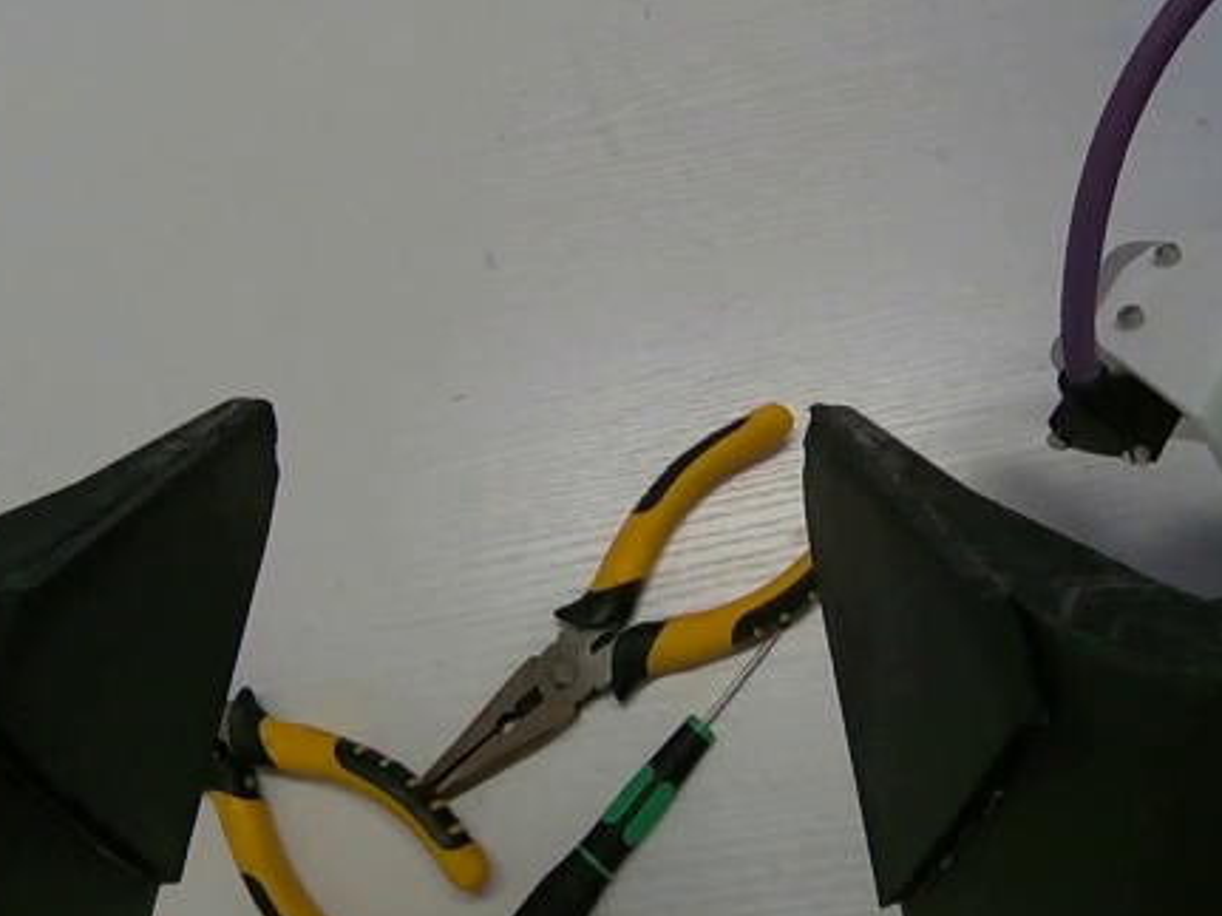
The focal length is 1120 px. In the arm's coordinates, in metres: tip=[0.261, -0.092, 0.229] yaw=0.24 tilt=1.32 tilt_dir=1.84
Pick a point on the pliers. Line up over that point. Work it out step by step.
Pliers: pixel (599, 653)
Spot straight below the gripper: (638, 642)
Error right in the image ≈ -0.012 m
Error up in the image ≈ -0.003 m
Image right, in the arm's axes = (cos(yaw), sin(yaw)) = (cos(0.24), sin(0.24)) = (0.971, 0.238)
Image up, in the arm's axes = (-sin(yaw), cos(yaw)) = (-0.238, 0.971)
Move = error right * image right + error up * image up = -0.012 * (0.971, 0.238) + (-0.003) * (-0.238, 0.971) = (-0.011, -0.006) m
New position = tip + move = (0.261, -0.092) + (-0.011, -0.006) = (0.250, -0.098) m
Length of the move = sqrt((-0.011)^2 + (-0.006)^2) = 0.013 m
Lined up before the move (within 0.02 m)? 0.013 < 0.02, so yes
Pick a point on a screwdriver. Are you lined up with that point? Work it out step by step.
Screwdriver: pixel (568, 894)
Spot straight below the gripper: (638, 642)
Error right in the image ≈ -0.021 m
Error up in the image ≈ -0.069 m
Image right, in the arm's axes = (cos(yaw), sin(yaw)) = (cos(0.24), sin(0.24)) = (0.971, 0.238)
Image up, in the arm's axes = (-sin(yaw), cos(yaw)) = (-0.238, 0.971)
Move = error right * image right + error up * image up = -0.021 * (0.971, 0.238) + (-0.069) * (-0.238, 0.971) = (-0.004, -0.072) m
New position = tip + move = (0.261, -0.092) + (-0.004, -0.072) = (0.257, -0.164) m
Length of the move = sqrt((-0.004)^2 + (-0.072)^2) = 0.072 m
Lined up (within 0.02 m)? 0.072 >= 0.02, so no
